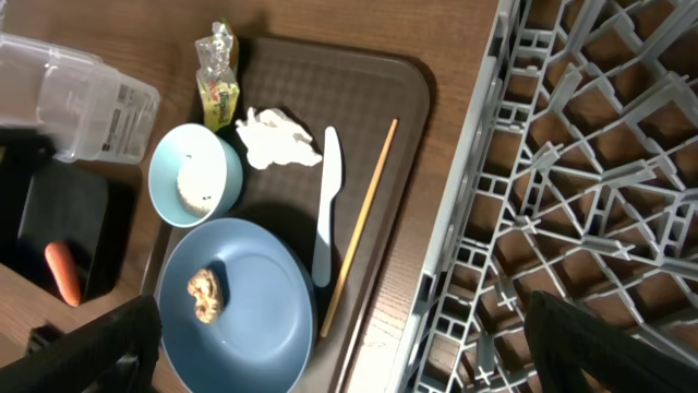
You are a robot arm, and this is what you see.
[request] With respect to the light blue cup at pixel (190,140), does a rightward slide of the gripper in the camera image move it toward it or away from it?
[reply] Away from it.
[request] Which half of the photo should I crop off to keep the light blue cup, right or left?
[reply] Right.
